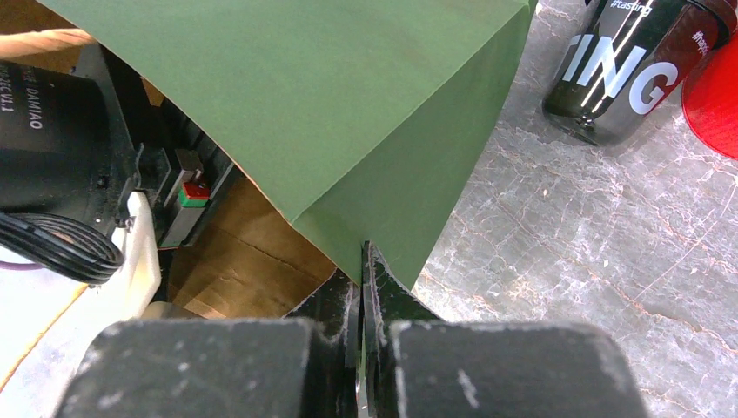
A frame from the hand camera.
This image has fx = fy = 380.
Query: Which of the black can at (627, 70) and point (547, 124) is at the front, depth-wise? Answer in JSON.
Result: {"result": "black can at (627, 70)"}
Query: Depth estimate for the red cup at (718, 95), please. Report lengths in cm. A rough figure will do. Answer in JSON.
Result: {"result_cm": 25}
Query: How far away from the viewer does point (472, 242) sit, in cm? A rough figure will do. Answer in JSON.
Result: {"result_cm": 33}
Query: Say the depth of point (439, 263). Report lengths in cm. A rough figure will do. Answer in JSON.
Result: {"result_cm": 34}
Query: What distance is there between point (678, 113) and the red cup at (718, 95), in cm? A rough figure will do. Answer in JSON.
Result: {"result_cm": 4}
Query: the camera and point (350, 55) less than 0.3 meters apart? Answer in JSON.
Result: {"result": true}
